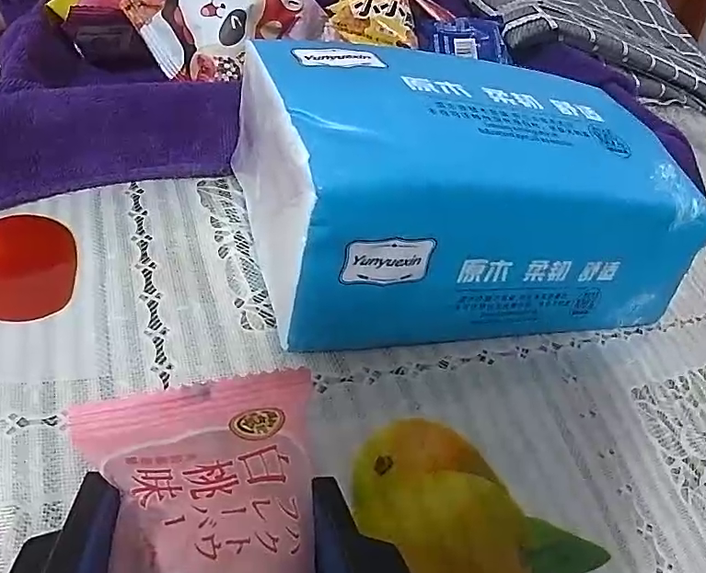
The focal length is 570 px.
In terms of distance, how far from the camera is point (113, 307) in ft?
0.498

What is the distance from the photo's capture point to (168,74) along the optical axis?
210 millimetres

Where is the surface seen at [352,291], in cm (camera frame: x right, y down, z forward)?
(0.0, 0.1, 14.2)

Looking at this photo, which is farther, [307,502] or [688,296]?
[688,296]

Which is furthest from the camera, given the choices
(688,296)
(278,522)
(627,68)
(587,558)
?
(627,68)

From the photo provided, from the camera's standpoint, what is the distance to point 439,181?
0.131m

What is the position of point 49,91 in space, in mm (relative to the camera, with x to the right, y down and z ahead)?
(-99, -70, 166)

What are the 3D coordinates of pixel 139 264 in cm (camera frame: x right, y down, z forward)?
(-6.5, -0.7, 16.6)

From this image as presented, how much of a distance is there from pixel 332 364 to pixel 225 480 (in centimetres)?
5.8

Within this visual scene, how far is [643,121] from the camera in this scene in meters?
0.283

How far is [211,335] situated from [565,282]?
10.7 centimetres

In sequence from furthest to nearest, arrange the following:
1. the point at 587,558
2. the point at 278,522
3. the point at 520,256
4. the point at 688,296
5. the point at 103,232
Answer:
1. the point at 688,296
2. the point at 103,232
3. the point at 520,256
4. the point at 587,558
5. the point at 278,522

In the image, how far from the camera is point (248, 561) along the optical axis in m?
0.093

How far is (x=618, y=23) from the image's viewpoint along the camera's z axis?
1.382 feet

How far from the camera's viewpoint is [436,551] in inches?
4.79

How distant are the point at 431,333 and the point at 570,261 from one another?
0.048 m

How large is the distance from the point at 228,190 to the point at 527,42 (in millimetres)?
256

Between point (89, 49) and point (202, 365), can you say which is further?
point (89, 49)

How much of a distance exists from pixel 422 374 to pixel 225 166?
10.5 centimetres

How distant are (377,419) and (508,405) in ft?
0.136

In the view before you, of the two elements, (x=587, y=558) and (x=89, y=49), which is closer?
(x=587, y=558)

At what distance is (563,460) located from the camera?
0.149m

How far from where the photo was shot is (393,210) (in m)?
0.129
